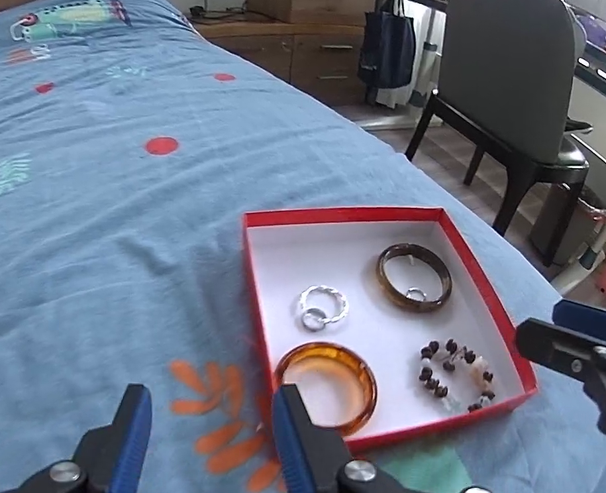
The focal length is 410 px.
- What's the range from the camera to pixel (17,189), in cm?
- Pixel (17,189) sits about 38.8 cm away.
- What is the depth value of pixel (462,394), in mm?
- 288 mm or so.
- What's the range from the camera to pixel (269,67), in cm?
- Roughly 161.6 cm.
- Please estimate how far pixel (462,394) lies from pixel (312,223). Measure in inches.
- Best guess: 7.7 in.
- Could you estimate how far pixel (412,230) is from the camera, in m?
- Roughly 0.399 m from the viewpoint.
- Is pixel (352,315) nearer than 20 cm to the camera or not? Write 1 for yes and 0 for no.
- 0
